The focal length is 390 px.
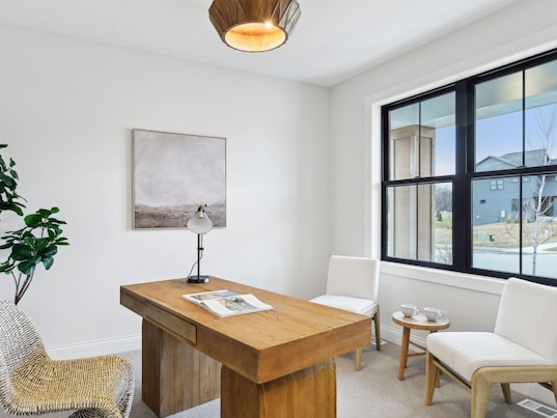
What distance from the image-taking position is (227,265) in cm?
388

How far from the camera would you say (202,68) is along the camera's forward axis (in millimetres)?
3769

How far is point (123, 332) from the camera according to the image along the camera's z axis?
3369 millimetres

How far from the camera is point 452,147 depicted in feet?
11.4

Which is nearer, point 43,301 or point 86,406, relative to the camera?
point 86,406

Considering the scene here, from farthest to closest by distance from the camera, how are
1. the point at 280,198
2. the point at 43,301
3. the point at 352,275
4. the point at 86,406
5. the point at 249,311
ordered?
the point at 280,198 > the point at 352,275 > the point at 43,301 > the point at 249,311 > the point at 86,406

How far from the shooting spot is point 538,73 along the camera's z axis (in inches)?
113

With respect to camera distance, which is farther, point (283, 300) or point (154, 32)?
point (154, 32)

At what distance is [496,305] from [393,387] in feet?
3.18

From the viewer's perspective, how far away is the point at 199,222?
8.46ft

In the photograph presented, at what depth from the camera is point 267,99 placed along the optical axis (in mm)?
4164

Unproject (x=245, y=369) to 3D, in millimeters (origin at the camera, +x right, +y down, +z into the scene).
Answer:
(-127, 610, 1464)

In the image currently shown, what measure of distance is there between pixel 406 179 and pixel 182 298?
8.29ft

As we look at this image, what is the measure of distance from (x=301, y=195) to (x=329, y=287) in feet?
3.77

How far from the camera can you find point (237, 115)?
397cm

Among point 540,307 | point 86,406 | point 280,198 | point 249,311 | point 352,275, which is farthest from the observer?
point 280,198

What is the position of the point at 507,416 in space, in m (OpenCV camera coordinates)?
(1.39, 1.26, 2.43)

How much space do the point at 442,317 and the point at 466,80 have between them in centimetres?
192

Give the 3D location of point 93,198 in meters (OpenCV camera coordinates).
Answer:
(-1.57, -0.09, 3.23)

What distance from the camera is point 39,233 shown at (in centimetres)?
301

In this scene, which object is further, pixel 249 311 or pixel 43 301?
pixel 43 301

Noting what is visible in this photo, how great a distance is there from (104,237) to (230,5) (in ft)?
7.58

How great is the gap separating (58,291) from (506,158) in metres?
3.68
